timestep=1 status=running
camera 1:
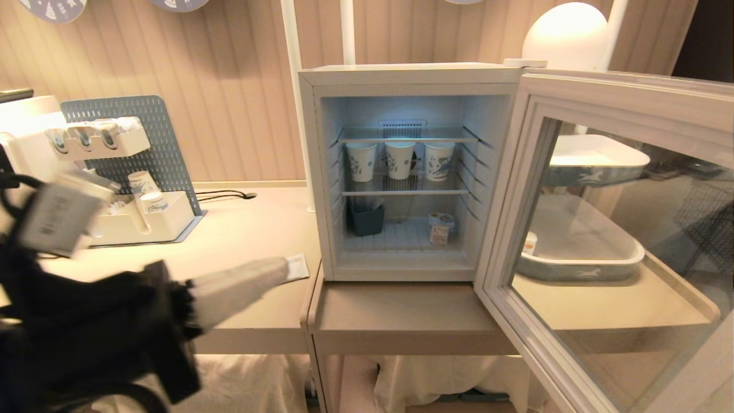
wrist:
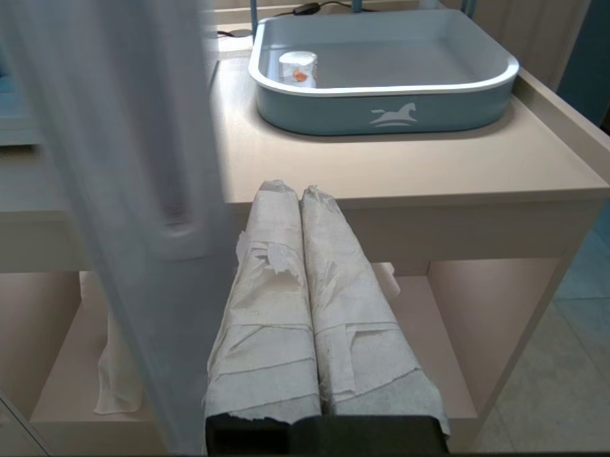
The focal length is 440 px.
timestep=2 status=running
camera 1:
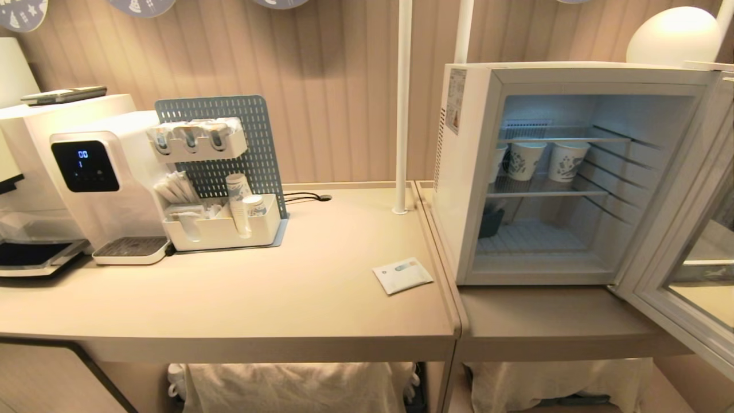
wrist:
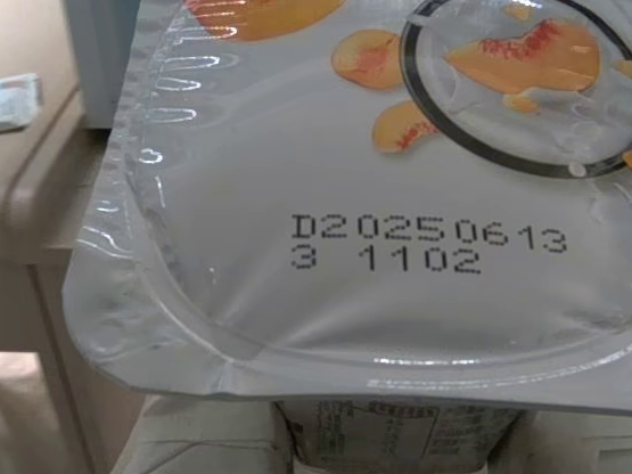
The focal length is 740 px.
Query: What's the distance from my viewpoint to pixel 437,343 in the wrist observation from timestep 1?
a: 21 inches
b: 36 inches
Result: b
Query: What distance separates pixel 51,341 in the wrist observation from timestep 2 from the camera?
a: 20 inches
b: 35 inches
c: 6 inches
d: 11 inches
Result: a
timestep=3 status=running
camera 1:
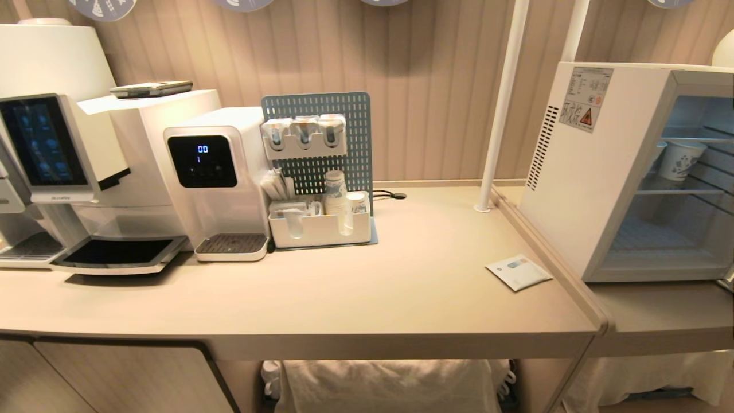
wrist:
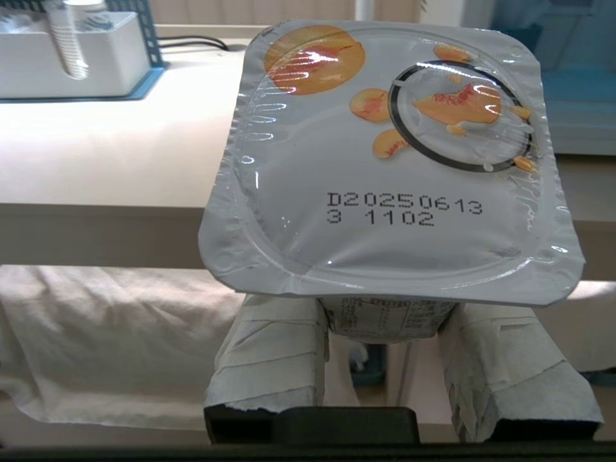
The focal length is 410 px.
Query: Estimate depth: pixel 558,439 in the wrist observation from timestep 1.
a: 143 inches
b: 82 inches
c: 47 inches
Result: c
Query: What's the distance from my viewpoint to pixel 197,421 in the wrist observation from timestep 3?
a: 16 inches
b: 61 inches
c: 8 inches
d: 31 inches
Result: d
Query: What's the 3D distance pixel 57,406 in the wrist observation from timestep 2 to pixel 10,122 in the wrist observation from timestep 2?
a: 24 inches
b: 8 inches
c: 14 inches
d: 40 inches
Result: b
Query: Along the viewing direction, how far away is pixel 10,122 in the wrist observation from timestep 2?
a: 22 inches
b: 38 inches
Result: a
